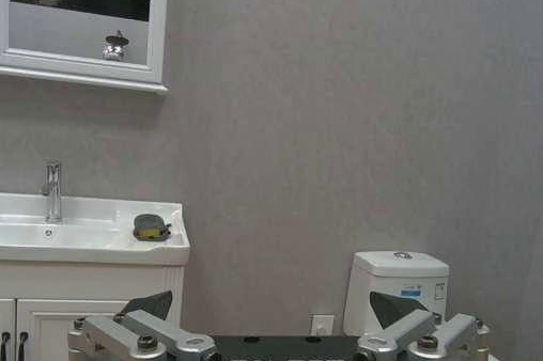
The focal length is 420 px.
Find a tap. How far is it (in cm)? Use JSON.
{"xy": [53, 190], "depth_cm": 128.9}
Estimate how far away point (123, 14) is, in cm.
125.1
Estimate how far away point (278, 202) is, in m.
1.551
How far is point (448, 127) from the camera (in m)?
1.649
